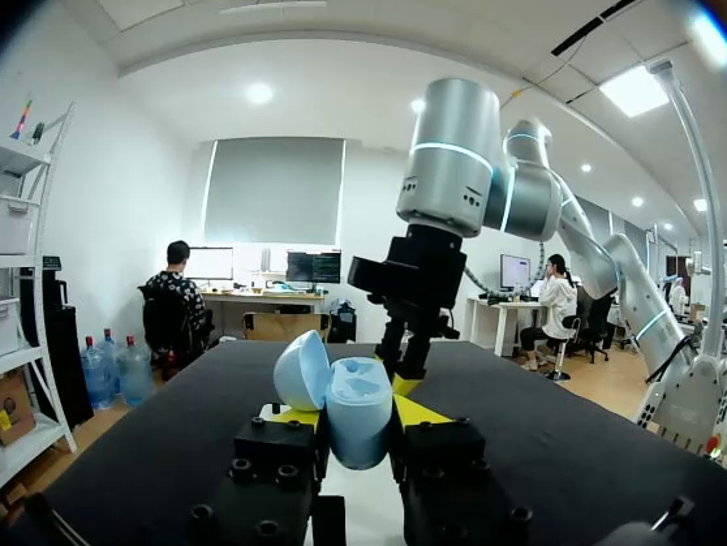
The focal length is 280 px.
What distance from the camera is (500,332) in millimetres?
2306

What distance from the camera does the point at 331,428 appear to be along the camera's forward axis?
0.094 metres

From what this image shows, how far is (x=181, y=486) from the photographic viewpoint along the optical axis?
0.456 feet

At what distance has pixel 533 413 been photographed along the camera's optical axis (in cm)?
29.2

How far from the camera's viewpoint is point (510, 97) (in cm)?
166.6

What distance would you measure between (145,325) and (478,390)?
2.270m

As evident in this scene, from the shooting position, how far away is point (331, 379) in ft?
0.344

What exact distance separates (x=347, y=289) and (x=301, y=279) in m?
0.499

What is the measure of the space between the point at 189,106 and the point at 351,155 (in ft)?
6.086

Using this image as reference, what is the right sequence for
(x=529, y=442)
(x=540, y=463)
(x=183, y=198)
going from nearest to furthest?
(x=540, y=463)
(x=529, y=442)
(x=183, y=198)

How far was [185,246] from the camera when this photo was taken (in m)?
1.854

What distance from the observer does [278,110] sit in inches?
87.88

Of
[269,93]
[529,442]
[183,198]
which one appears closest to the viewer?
[529,442]

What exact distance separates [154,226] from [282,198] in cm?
141.1

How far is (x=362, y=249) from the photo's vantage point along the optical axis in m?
2.914

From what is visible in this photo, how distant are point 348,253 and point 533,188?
2653 millimetres

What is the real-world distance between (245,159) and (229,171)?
0.224 metres

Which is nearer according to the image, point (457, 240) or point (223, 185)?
point (457, 240)

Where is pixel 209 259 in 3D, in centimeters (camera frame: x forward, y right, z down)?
(257.5, -162.5, -16.2)

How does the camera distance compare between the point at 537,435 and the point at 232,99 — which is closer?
the point at 537,435

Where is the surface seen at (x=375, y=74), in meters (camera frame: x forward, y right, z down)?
(1.735, 0.103, -1.552)

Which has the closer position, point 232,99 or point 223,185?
point 232,99

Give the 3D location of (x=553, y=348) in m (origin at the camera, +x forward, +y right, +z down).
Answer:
(2.407, 2.091, 0.784)
